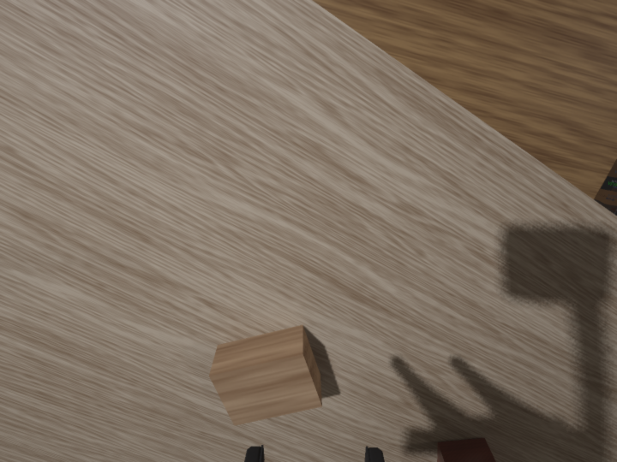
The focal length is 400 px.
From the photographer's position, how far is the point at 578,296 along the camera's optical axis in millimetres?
261

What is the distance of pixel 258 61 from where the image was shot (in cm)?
19.9

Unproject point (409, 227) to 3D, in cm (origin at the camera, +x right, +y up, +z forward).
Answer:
(6.0, 0.2, 23.8)

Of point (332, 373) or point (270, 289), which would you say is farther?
point (332, 373)

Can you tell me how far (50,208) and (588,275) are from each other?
32.7 centimetres

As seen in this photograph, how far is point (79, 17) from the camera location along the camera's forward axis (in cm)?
19.0

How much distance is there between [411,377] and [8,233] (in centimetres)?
27.4

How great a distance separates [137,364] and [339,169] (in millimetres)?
192

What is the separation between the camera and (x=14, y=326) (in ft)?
0.861

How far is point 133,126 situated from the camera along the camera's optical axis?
0.692ft

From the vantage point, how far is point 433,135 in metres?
0.216

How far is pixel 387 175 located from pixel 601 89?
117 millimetres

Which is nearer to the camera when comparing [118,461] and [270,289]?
[270,289]

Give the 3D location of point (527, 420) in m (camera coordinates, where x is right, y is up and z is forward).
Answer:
(0.167, -0.145, 0.307)

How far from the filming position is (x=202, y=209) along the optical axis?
23.1 centimetres

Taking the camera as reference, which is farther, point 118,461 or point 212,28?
point 118,461

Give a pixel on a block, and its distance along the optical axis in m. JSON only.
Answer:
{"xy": [266, 376], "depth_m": 0.247}

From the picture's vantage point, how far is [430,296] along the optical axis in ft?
0.848
